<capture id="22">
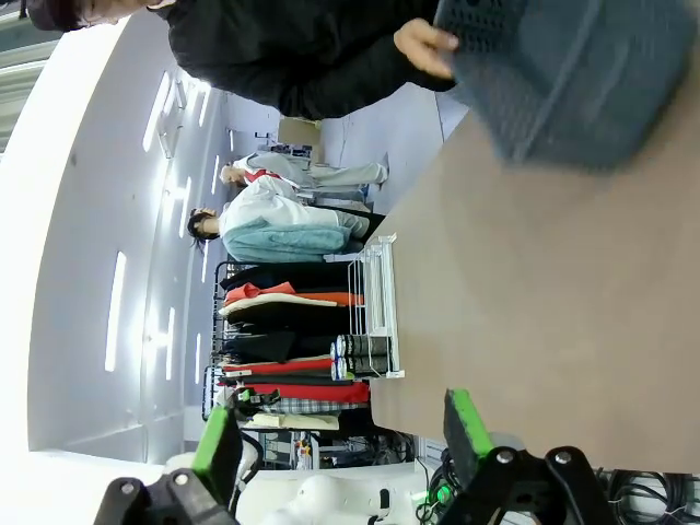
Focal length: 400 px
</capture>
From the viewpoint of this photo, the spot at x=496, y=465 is 9.0cm away.
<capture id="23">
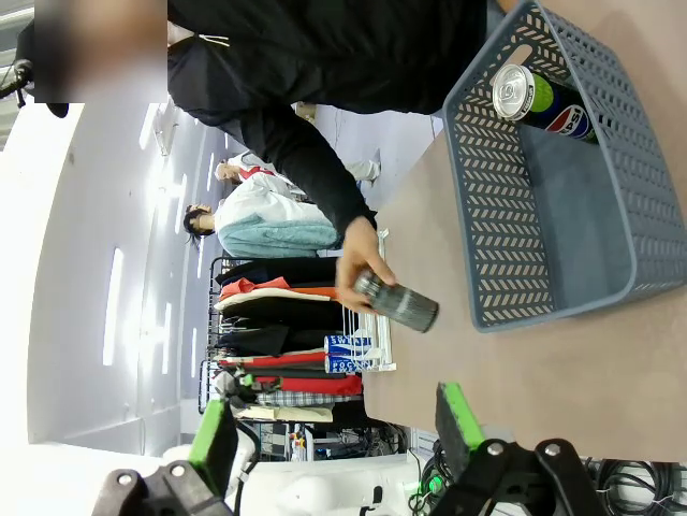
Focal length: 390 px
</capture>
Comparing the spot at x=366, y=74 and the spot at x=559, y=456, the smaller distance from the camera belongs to the spot at x=559, y=456.
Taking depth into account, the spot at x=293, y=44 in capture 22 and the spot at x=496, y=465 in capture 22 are 73.7cm apart.
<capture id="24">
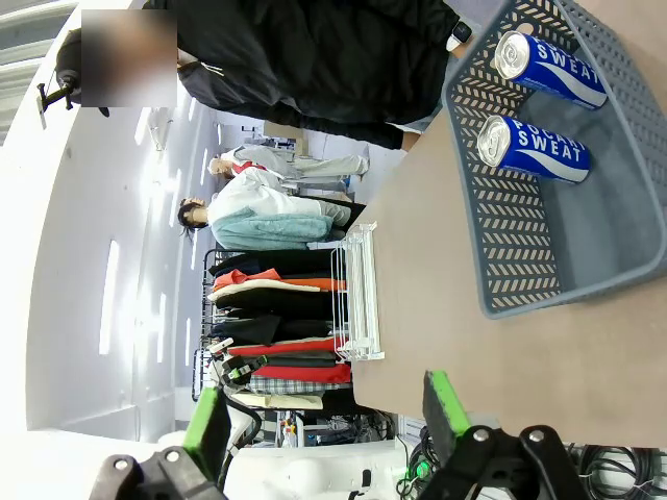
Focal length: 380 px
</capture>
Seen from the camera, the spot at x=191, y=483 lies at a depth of 7.8cm.
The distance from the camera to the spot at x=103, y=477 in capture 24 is 7.5cm.
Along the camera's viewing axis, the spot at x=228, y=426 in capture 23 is 12.6cm out.
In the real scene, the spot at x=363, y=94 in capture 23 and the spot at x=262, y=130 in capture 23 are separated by 19.0cm, point to point.
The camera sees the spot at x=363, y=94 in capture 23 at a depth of 63.9cm.
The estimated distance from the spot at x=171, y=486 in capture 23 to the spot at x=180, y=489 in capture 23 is 0.3cm.
